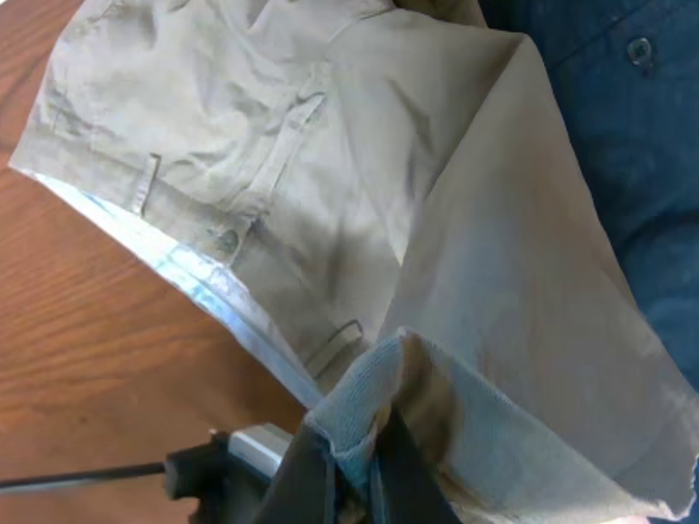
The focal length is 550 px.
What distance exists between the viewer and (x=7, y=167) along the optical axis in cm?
48.2

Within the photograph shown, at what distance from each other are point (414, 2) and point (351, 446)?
310 millimetres

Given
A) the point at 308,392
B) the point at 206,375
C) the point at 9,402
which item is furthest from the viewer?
the point at 9,402

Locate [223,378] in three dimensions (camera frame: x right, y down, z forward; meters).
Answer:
(-0.098, 0.091, 0.433)

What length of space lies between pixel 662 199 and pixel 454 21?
0.532ft

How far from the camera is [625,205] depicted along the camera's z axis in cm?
33.2

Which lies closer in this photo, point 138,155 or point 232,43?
point 232,43

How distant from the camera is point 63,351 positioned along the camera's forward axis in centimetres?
47.5

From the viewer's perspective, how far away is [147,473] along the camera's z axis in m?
0.457

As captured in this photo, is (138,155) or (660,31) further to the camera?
(138,155)

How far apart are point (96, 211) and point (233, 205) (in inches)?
5.10

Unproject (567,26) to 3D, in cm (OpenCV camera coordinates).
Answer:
(13.1, -14.1, 32.5)

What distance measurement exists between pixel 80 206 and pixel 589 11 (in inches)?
15.79

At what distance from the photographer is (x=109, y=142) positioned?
42.7 cm

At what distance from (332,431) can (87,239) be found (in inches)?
17.39

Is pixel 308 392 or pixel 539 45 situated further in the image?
pixel 308 392

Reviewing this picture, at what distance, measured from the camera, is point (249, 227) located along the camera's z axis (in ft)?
1.303

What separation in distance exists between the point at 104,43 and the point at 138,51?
0.033 meters

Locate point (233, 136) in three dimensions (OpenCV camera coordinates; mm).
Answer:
(-82, -89, 391)

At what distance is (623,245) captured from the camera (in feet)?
1.094

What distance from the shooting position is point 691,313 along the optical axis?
0.324 m

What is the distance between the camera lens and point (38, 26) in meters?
0.465

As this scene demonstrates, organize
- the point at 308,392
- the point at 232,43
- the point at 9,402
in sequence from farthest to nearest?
the point at 9,402 > the point at 308,392 > the point at 232,43
